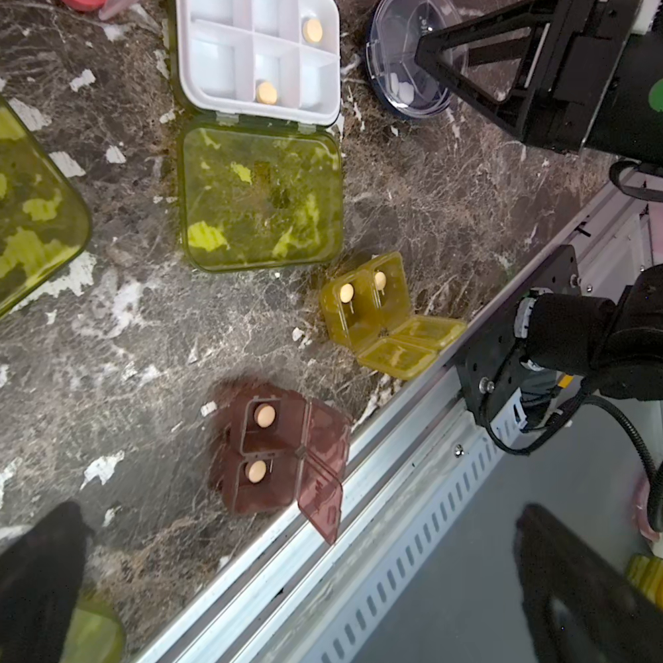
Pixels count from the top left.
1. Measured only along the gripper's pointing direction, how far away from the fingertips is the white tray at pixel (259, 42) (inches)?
about 6.9 inches
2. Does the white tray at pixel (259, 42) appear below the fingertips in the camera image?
no
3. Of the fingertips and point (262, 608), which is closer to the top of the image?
the fingertips
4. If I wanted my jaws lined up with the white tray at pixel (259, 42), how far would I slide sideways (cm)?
left 1.8 centimetres
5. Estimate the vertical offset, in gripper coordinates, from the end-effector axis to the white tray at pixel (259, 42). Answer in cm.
up 8.4 centimetres
